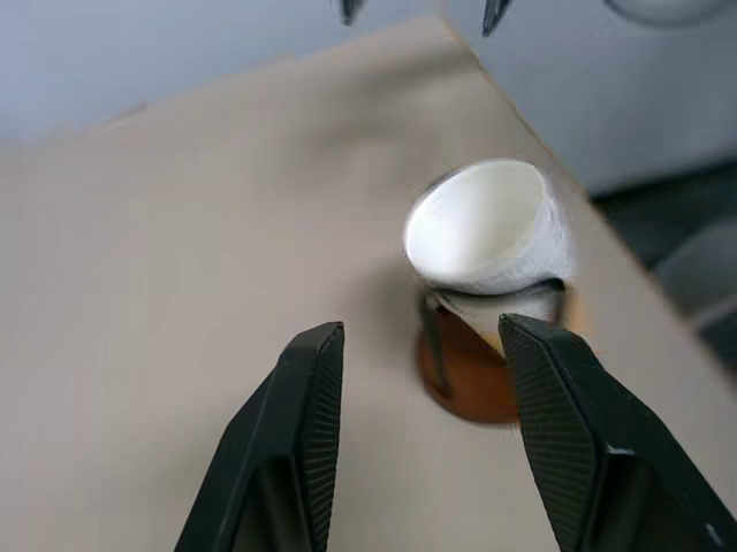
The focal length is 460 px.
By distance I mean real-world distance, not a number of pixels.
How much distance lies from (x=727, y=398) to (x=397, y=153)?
0.307 metres

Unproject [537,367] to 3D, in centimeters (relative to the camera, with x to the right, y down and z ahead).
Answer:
(3.0, 1.6, 8.1)

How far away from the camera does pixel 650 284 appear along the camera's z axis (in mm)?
298

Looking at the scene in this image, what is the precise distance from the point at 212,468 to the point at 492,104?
0.452m

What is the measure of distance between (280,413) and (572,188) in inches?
13.70

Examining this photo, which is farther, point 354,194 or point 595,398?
point 354,194

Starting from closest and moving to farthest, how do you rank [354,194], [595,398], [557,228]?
[595,398] < [557,228] < [354,194]

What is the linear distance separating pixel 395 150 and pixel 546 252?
261mm

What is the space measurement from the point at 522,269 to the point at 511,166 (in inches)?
2.10

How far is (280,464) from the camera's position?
61 mm

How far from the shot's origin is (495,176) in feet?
0.724

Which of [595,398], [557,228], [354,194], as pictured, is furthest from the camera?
[354,194]

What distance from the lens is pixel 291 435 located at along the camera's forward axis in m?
0.063

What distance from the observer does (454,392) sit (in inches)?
10.68

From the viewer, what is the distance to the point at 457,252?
0.740 ft

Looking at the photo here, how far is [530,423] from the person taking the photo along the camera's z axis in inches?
3.38

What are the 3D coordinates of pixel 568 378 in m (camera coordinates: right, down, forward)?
(0.031, 0.016, 0.070)

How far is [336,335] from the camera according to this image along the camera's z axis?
0.095 m

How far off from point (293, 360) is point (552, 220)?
0.157m

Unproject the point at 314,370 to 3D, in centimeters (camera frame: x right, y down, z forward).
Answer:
(-0.9, 1.6, 7.6)

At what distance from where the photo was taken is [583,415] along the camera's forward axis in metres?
0.065

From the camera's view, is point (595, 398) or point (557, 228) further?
point (557, 228)
